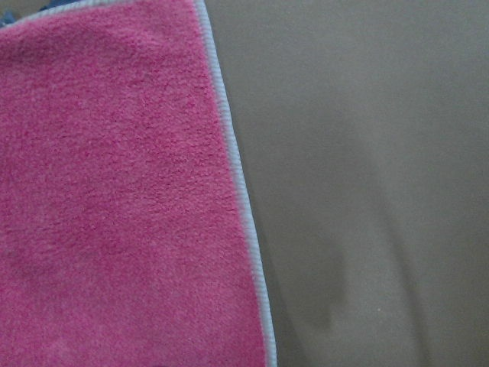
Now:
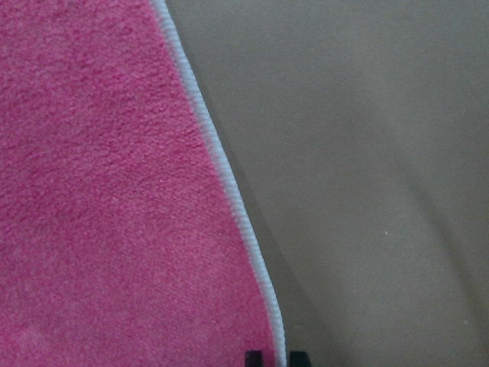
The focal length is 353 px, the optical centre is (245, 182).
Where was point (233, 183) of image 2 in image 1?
[256, 246]
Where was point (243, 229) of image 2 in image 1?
[258, 287]
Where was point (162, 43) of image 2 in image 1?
[216, 121]
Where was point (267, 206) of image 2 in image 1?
[281, 270]
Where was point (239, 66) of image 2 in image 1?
[277, 149]
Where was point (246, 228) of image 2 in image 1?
[261, 287]
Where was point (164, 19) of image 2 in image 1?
[222, 101]
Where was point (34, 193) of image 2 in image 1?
[85, 225]
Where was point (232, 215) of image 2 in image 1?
[251, 273]
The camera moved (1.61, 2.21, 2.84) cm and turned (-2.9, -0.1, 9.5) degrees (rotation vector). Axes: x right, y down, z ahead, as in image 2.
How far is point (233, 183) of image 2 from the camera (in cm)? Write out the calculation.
In image 1: (256, 246)
Lens distortion: small
Corrected for the turn = (256, 246) rotated by (2.9, 0.1, -9.5) degrees = (265, 225)
Disparity in y = 225 - 183 = 42 px
Pixels from centre = 225 - 182 = 43 px
Depth = (focal length × move down - pixels from centre × move ahead) / disparity = (353 × 2.21 - 43 × 2.84) / 42 = (780.13 - 122.12) / 42 = 658.01 / 42 = 15.7 cm
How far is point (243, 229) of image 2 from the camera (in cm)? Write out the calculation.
In image 1: (258, 287)
Lens distortion: small
Corrected for the turn = (258, 287) rotated by (2.9, 0.1, -9.5) degrees = (274, 264)
Disparity in y = 264 - 229 = 35 px
Pixels from centre = 264 - 182 = 82 px
Depth = (focal length × move down - pixels from centre × move ahead) / disparity = (353 × 2.21 - 82 × 2.84) / 35 = (780.13 - 232.88) / 35 = 547.25 / 35 = 15.6 cm
